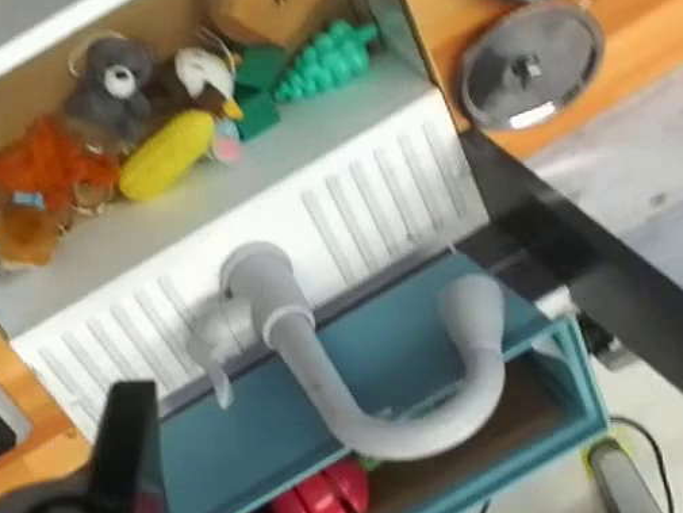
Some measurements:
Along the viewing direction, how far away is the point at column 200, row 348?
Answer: ~60.9 cm
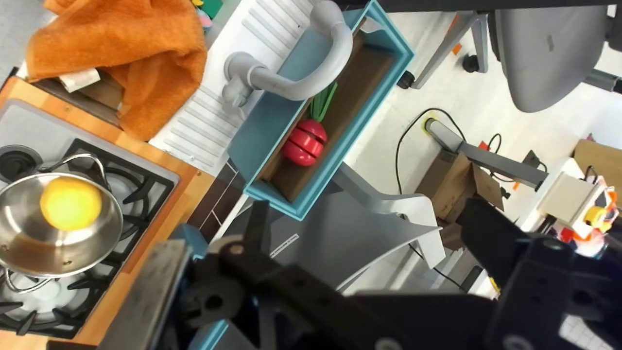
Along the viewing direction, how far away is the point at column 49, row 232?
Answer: ~42.7 cm
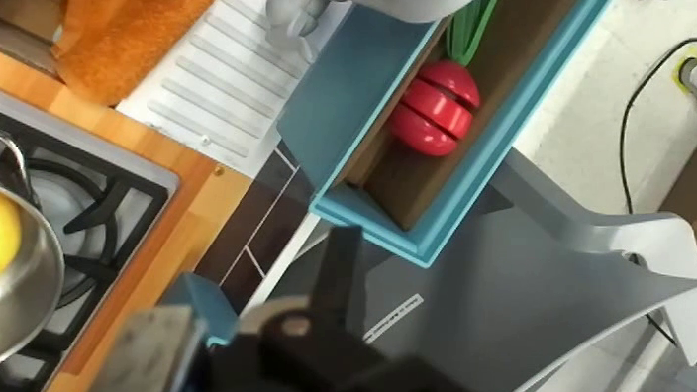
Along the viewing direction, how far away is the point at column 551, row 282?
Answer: ~62.3 cm
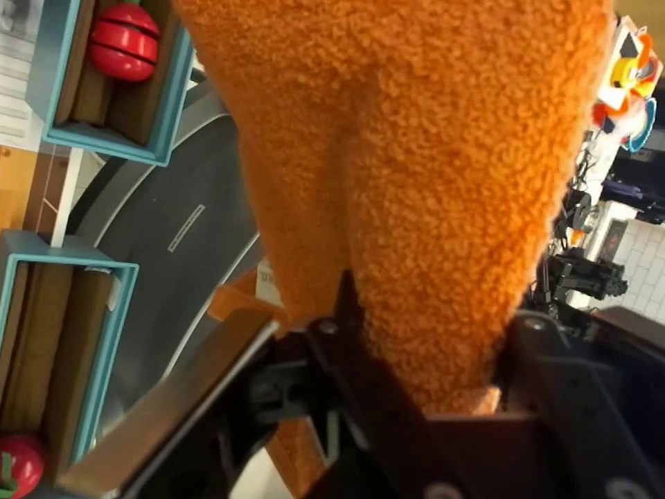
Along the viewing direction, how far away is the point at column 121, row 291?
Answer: ~45.5 cm
